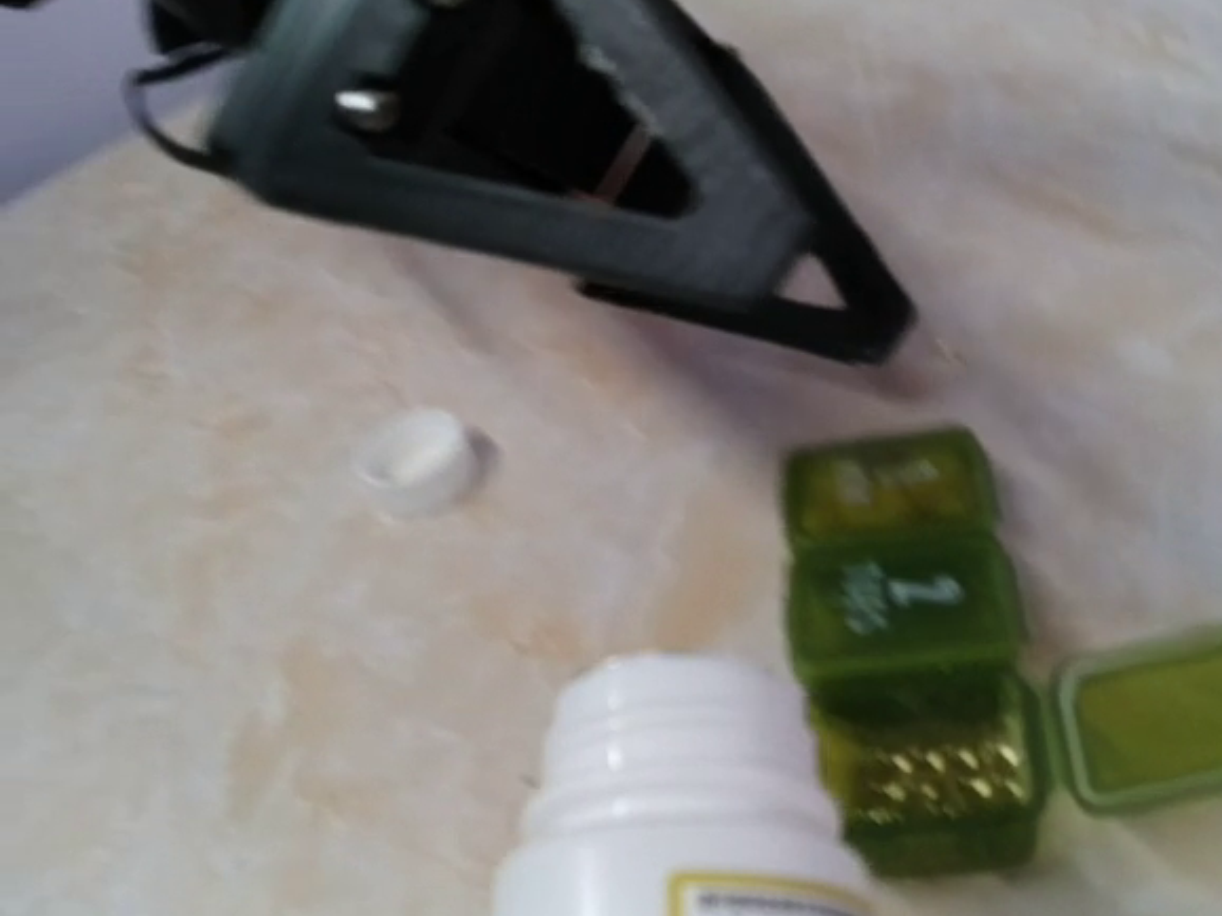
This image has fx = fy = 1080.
> Rebuilding this photo as paper cutout layers, should the white cap @ (418, 461) be placed behind the white bottle @ (682, 845)?
Yes.
> In a camera coordinate system whose z axis points into the scene, would the white cap @ (418, 461) sit at a higher z than the white bottle @ (682, 845)?
Yes.
> With col = 1 - int(2 * x / width), which index would the white cap @ (418, 461) get, column 0 or column 1?
Column 1.
> Does nudging the white cap @ (418, 461) on its left side, as the camera sees it, move it closer or farther, relative to the white bottle @ (682, 845)?
Closer.
